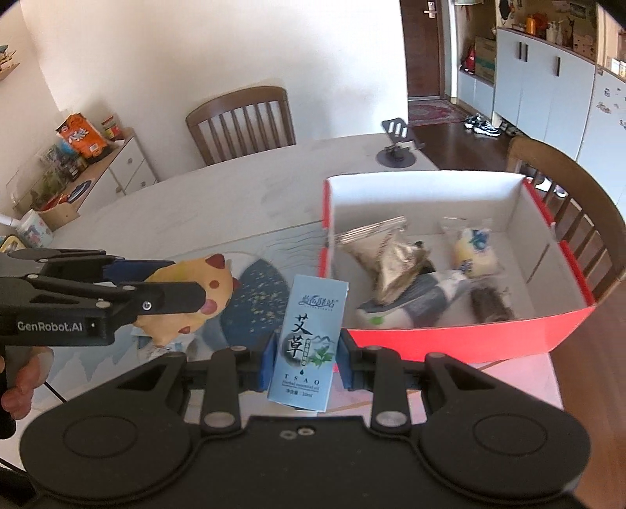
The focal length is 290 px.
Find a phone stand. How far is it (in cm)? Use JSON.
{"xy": [397, 151], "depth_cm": 46.7}
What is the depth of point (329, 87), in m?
1.018
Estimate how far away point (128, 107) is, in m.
0.906
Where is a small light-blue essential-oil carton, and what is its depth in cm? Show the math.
Position in the image: (309, 341)
Edges: (294, 407), (320, 278)
Size in pixels = √((320 − 294)² + (407 − 278)²) = 132 px
True size ≈ 6.0 cm
Depth = focal length × true size / size in pixels = 290 × 6.0 / 132 = 13.2 cm
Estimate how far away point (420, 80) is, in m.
2.159
